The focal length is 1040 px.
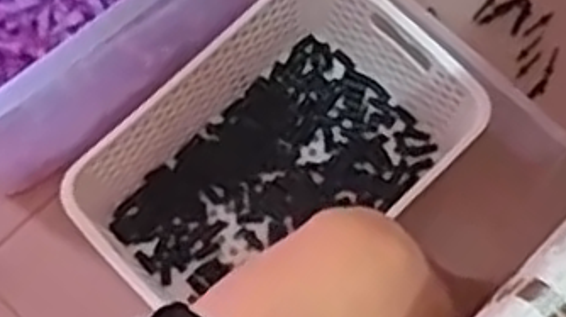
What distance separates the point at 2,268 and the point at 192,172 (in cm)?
18.6

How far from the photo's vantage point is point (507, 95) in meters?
0.833

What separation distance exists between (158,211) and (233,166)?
7.7 cm

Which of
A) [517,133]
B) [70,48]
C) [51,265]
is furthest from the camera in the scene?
[51,265]

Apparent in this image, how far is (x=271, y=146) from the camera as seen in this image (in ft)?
3.082

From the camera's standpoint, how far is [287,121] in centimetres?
94.2

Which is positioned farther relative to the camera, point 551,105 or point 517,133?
point 551,105

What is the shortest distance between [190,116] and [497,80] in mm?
264

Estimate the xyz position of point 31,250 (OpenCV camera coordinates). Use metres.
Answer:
(-0.221, 0.080, 0.914)

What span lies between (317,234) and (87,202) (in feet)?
1.355

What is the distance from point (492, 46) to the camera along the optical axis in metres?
0.968

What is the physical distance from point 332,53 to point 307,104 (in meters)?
0.057

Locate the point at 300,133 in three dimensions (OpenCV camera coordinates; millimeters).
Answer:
(16, -23, 941)

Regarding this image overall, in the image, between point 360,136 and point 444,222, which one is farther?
point 360,136

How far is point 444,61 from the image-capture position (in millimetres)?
863

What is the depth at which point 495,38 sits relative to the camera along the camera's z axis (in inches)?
38.24

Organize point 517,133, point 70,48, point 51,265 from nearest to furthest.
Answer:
point 70,48
point 517,133
point 51,265

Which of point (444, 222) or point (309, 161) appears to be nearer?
point (444, 222)

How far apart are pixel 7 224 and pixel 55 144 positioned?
0.084 meters

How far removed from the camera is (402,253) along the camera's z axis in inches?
19.23

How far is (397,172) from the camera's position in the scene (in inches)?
36.57

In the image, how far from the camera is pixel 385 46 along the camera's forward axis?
887 millimetres

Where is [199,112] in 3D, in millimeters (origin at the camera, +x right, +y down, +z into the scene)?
(-74, -40, 920)
